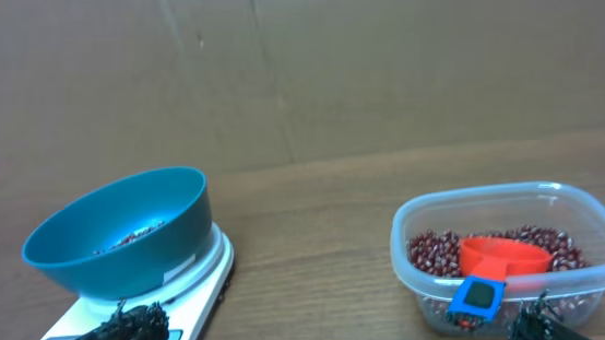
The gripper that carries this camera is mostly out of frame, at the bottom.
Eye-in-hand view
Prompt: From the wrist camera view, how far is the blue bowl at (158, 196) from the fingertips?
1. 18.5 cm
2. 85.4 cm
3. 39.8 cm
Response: 3

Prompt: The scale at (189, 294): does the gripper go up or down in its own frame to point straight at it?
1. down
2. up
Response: 1

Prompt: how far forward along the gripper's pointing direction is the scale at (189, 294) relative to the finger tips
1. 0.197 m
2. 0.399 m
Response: 1

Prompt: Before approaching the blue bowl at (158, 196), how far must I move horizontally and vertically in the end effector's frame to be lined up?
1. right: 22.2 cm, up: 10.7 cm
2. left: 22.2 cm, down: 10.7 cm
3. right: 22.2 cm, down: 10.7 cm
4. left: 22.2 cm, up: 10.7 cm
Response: 2

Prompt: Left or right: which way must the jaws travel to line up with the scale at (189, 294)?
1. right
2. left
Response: 2

